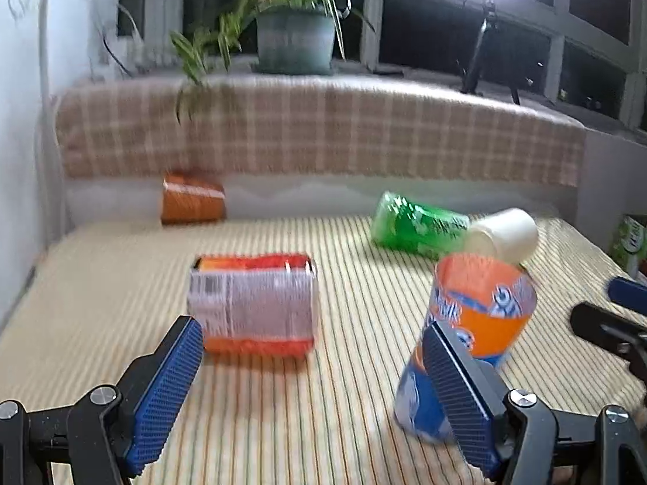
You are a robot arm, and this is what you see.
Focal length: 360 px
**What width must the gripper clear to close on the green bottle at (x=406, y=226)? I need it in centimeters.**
6.2 cm.

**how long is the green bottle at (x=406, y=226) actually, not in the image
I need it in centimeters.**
11.3 cm.

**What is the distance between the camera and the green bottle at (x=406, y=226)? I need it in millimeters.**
426 mm.

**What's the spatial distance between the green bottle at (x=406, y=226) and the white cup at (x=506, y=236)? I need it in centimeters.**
12.4 cm.

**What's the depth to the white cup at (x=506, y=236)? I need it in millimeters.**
376 mm.

